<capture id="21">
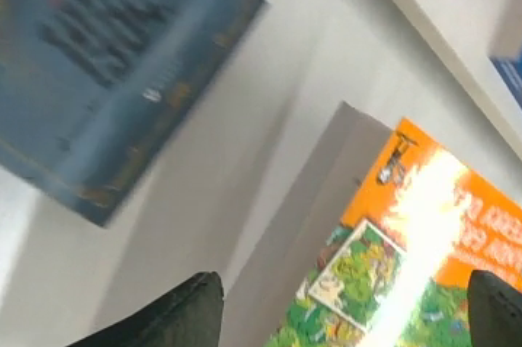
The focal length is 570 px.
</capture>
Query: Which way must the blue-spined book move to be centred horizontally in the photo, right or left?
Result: Right
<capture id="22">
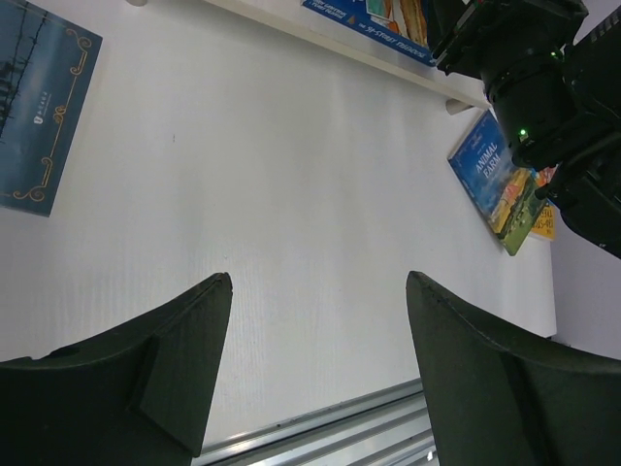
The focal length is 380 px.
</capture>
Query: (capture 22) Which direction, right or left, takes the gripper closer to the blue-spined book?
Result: Left
